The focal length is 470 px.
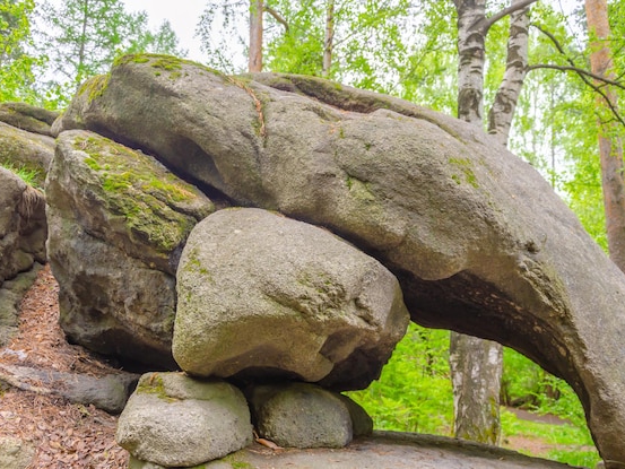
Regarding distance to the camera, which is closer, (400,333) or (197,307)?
(197,307)

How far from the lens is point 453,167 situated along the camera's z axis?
4.59 meters

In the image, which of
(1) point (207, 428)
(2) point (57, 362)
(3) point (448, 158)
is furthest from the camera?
(2) point (57, 362)

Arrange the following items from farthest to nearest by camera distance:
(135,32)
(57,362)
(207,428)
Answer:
(135,32) > (57,362) > (207,428)

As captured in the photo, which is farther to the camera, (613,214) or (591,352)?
(613,214)

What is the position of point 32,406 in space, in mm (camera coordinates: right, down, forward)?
(-2849, 1746, 4765)

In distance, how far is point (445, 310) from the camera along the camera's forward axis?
19.5ft

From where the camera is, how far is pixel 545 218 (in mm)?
5397

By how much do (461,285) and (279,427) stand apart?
2.53 metres

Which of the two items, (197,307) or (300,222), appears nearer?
(197,307)

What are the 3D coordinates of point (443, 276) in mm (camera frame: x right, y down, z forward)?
(1310, 418, 4752)

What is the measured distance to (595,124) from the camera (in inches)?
460

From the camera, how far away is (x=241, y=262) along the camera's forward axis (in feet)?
13.0

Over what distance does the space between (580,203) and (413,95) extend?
1348 centimetres

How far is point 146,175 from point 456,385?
6135 mm

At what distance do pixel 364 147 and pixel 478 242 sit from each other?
144 centimetres

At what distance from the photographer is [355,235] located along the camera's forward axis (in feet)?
15.4

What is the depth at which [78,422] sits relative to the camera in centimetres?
483

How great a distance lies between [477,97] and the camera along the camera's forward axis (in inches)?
356

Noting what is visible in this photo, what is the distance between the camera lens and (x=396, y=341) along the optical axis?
203 inches

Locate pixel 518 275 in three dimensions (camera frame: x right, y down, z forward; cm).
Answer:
(207, 41, 479)

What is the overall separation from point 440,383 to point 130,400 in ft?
26.7

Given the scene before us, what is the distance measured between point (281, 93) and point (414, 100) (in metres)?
11.1
